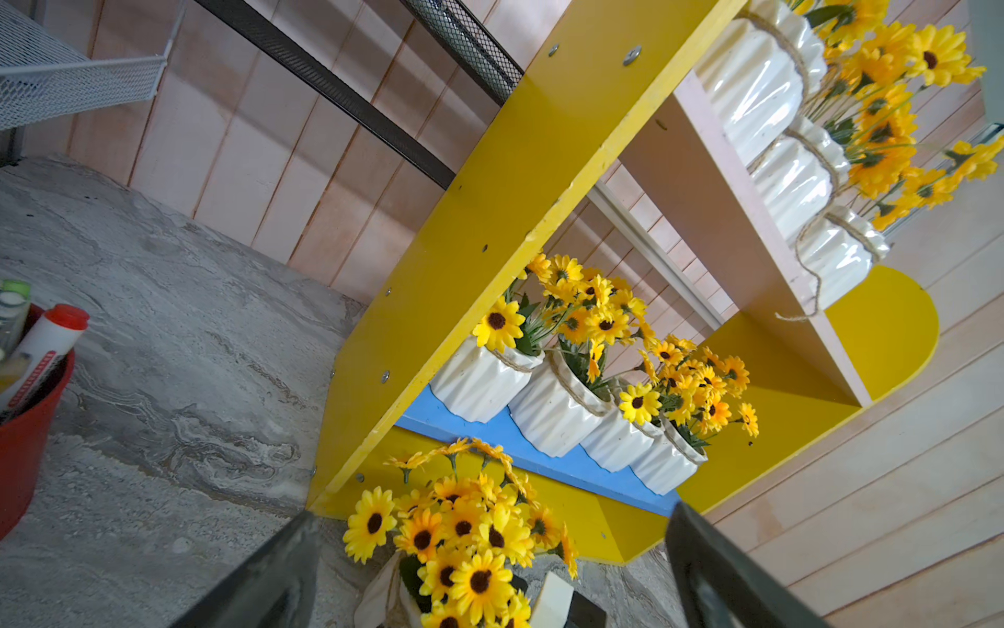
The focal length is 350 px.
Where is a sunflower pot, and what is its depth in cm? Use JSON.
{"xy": [664, 467], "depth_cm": 46.4}
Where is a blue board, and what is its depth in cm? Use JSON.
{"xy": [426, 419], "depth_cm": 28.1}
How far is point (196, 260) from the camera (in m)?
0.425
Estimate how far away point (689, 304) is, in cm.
75.5
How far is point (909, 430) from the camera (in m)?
0.614
